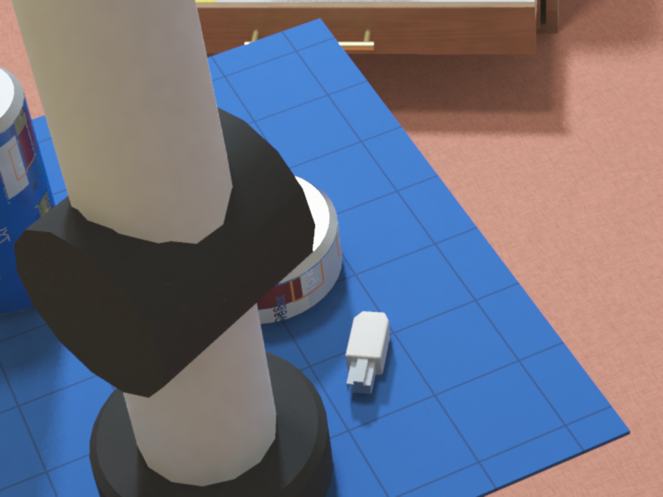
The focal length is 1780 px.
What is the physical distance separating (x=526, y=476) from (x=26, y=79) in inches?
69.96

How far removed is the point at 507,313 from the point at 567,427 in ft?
0.256

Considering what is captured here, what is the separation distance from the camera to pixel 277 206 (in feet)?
2.331

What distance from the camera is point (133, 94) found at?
63.2 centimetres

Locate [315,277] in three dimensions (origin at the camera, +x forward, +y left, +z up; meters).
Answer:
(0.890, 0.008, -0.014)

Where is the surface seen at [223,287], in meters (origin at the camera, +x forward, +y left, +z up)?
(0.698, 0.042, -0.015)

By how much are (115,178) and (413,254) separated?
11.65 inches

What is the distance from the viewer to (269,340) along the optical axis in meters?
0.893

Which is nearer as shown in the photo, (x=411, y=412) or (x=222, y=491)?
(x=222, y=491)

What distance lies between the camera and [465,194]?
2.246 m

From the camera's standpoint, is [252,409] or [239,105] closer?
[252,409]

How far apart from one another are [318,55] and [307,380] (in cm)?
28.1

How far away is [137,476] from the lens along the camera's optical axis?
79.6 cm

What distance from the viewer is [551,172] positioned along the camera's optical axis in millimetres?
2259

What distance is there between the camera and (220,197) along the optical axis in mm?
690

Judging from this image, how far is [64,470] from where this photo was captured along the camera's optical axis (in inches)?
33.33
